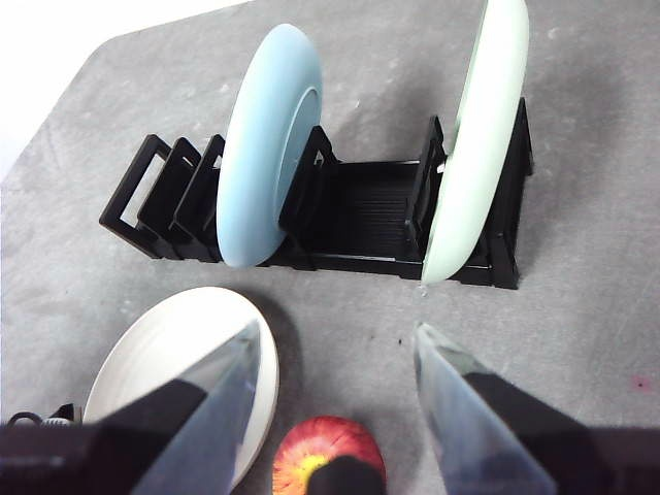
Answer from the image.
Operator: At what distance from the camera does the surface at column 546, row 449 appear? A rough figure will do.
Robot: 7 cm
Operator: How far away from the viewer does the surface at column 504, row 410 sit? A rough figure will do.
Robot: 9 cm
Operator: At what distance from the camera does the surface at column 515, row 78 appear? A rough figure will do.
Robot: 23 cm
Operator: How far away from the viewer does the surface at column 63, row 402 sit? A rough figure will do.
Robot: 48 cm
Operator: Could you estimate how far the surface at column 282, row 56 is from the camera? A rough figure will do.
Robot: 31 cm
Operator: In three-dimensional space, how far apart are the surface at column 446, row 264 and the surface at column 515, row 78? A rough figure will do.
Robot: 10 cm
